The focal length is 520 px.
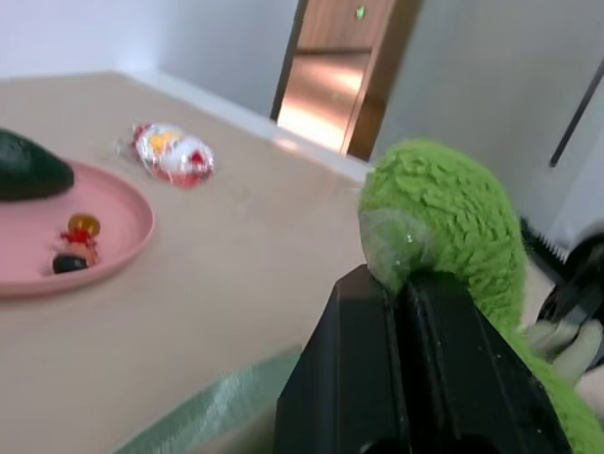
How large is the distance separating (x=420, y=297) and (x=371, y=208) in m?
0.020

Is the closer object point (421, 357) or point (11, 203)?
point (421, 357)

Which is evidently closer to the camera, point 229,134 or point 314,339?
point 314,339

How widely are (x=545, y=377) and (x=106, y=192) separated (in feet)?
1.365

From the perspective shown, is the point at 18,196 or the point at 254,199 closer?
the point at 18,196

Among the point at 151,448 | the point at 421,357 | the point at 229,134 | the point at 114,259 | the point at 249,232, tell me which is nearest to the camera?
the point at 421,357

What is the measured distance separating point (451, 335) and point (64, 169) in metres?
0.418

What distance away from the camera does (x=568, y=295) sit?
218 mm

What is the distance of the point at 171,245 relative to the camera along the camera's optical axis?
0.448 m

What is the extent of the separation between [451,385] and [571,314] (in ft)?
0.554

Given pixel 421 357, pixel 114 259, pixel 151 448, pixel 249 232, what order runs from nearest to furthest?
1. pixel 421 357
2. pixel 151 448
3. pixel 114 259
4. pixel 249 232

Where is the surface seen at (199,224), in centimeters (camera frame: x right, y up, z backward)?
(-9.6, 0.2, -49.7)

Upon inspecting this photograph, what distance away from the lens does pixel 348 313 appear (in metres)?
0.070

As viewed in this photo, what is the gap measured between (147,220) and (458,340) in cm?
38.9

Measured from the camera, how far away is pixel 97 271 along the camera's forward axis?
360 millimetres

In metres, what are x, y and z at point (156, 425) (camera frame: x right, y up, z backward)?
(-0.076, -0.104, -0.270)

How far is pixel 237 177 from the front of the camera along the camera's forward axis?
62.1 centimetres

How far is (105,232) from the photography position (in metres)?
0.414

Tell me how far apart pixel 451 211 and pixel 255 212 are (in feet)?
1.555

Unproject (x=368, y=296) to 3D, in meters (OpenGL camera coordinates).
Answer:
(0.010, -0.010, -0.076)

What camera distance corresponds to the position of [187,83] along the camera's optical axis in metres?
0.885

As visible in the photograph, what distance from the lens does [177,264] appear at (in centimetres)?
42.3

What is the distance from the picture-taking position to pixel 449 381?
0.060 m
